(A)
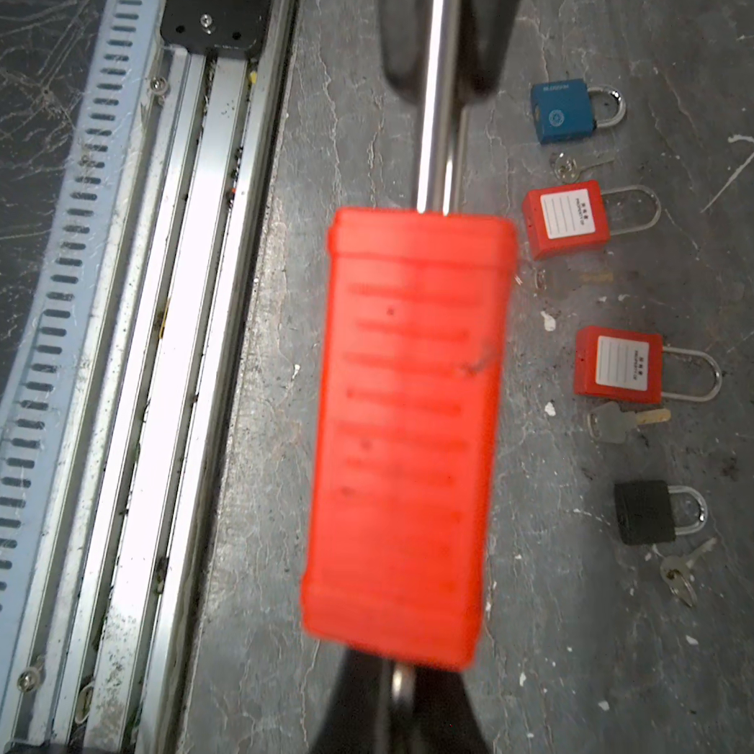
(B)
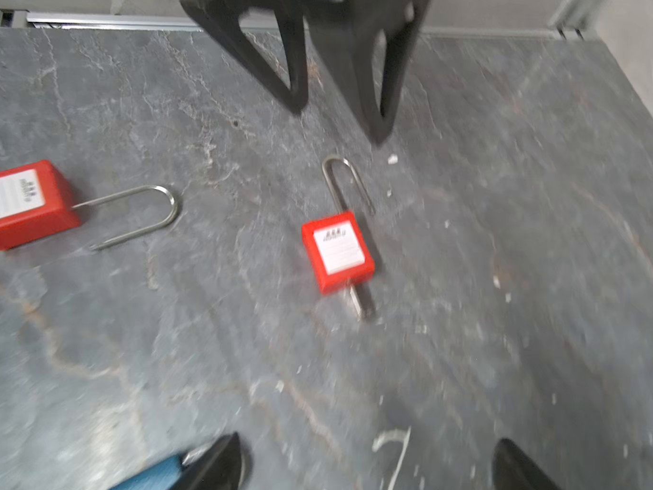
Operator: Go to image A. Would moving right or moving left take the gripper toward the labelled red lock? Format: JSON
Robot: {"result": "right"}
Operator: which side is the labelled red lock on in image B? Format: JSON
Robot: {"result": "left"}
